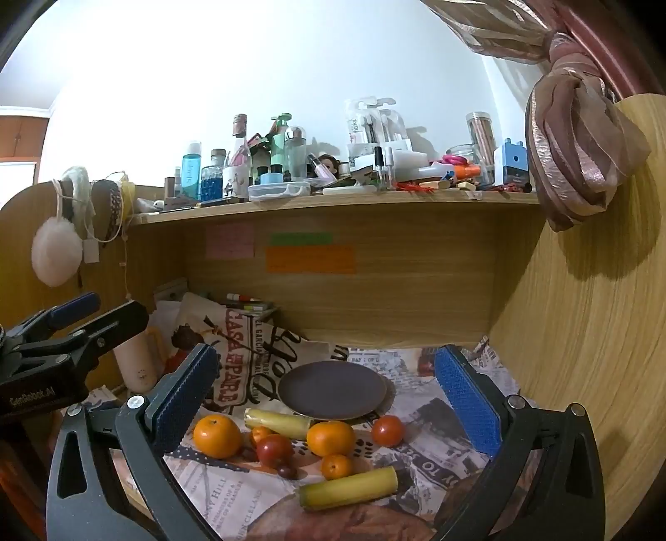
how much further back is the point at (240,108) compared to the point at (313,168)
0.109 metres.
What's the range from the camera to the point at (305,260)?
0.572 metres.
Quick one: the point at (475,131) or the point at (440,365), which is farther out from the camera?
The point at (475,131).
Can you measure the point at (475,131) to the point at (313,168)?
0.330 metres.
